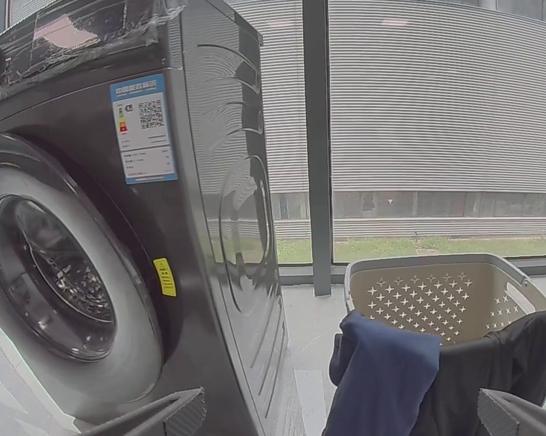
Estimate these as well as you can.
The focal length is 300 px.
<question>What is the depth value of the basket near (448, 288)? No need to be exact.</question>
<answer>Approx. 60 cm</answer>
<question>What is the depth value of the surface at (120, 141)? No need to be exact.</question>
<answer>Approx. 31 cm</answer>
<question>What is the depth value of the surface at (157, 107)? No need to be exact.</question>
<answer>Approx. 29 cm</answer>
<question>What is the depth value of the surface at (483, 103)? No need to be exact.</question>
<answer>Approx. 87 cm</answer>
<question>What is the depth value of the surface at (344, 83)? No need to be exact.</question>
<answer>Approx. 96 cm</answer>
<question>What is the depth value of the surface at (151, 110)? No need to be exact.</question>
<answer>Approx. 29 cm</answer>
